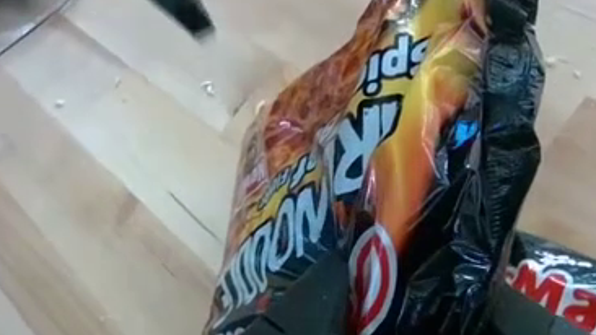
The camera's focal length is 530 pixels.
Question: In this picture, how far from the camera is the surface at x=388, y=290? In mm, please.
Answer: 84 millimetres

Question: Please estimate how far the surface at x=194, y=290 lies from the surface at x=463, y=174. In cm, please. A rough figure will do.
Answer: 16 centimetres

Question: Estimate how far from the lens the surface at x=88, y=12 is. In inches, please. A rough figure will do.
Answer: 13 inches

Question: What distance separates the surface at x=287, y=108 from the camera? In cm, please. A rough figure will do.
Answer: 17 centimetres

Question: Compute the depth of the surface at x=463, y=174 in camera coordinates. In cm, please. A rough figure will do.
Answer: 9 centimetres

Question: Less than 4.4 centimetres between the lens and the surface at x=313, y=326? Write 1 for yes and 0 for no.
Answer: 0

